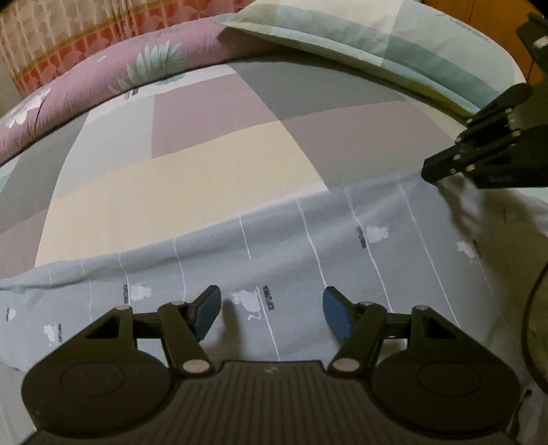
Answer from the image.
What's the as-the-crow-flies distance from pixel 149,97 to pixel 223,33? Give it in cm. About 22.8 cm
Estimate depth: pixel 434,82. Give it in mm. About 301 mm
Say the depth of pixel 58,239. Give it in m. About 0.210 m
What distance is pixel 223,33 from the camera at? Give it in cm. About 43.6 cm
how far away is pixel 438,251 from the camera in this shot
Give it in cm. About 18.2 cm
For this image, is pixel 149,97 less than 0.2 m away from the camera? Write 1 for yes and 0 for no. 0
